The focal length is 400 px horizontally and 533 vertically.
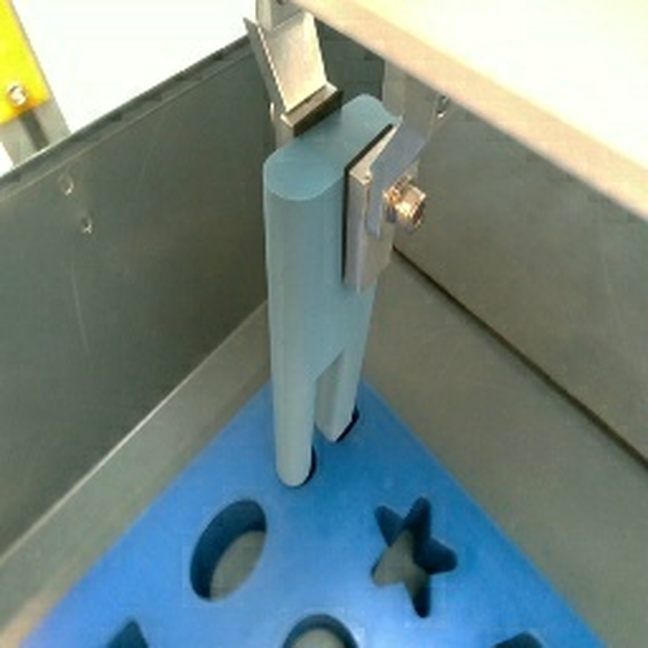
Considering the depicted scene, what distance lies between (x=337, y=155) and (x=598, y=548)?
0.882 ft

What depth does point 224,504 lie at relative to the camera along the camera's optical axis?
220mm

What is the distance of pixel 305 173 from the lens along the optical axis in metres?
0.12

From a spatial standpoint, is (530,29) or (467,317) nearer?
(530,29)

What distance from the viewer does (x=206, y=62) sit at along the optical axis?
0.25 meters

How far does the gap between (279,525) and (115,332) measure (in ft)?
0.48

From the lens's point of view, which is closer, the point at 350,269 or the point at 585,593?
the point at 350,269

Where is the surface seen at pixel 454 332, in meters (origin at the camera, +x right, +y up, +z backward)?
(0.117, -0.006, -0.334)

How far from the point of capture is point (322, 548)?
20.9 cm

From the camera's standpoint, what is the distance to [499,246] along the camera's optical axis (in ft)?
1.05

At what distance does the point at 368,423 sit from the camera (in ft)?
0.79

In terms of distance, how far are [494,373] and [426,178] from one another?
139mm

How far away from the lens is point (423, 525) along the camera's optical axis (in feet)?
0.75

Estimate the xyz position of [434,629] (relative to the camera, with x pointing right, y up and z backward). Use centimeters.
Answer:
(5.8, -11.2, -19.2)

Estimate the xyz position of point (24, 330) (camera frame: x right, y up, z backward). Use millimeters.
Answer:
(-168, -3, -224)

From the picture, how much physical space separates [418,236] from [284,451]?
220mm

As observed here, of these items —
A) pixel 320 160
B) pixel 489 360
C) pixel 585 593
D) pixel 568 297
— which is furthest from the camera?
pixel 489 360

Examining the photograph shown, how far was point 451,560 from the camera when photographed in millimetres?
212

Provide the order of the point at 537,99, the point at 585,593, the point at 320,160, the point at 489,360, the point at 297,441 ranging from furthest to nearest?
1. the point at 489,360
2. the point at 585,593
3. the point at 297,441
4. the point at 320,160
5. the point at 537,99

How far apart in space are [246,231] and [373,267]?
191 millimetres

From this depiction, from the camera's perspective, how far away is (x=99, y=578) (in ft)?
0.66

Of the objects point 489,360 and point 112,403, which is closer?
point 112,403

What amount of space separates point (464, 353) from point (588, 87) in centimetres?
28.0
